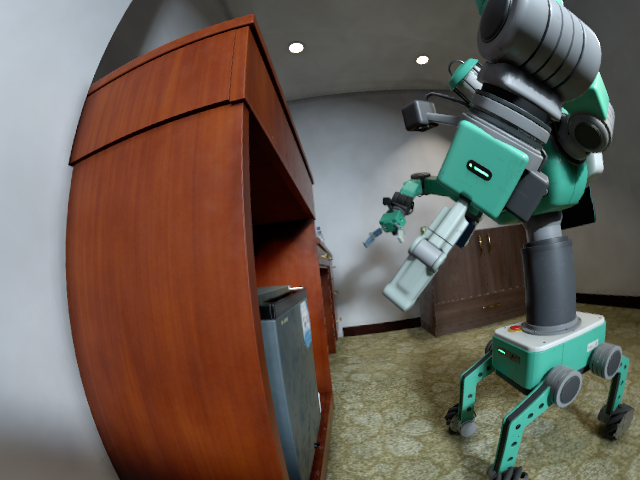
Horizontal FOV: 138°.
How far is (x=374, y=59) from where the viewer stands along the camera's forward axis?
211.1 centimetres

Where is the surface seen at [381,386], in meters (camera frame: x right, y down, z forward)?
(0.319, 0.761, 1.211)

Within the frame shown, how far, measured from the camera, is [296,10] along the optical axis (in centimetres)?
147.8

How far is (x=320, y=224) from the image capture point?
8.254 feet

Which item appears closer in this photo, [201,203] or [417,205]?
[201,203]

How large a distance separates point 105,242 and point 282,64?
2435mm

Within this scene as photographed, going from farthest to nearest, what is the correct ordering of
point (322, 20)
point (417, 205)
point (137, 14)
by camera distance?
point (417, 205)
point (322, 20)
point (137, 14)

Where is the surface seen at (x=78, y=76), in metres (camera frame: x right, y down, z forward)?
(-0.492, -0.333, 0.304)

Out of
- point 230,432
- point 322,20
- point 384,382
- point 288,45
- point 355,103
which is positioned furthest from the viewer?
point 355,103

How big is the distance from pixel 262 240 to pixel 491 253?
1.792 m

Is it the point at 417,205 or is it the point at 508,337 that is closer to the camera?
the point at 508,337

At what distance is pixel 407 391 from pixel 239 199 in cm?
123.8

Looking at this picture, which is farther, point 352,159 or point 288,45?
point 352,159

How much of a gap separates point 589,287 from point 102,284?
9.717 feet

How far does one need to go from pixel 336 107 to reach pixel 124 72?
8.615 feet

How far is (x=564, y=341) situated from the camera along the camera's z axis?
41.2 cm

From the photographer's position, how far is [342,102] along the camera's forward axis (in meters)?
2.643

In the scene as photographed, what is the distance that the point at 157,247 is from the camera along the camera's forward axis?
0.296 metres

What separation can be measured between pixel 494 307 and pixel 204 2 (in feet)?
9.958

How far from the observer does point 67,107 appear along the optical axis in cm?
29.7

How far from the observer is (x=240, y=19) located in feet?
1.034

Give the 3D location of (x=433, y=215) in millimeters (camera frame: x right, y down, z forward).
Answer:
(1108, -239, 2425)

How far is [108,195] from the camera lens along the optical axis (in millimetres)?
315
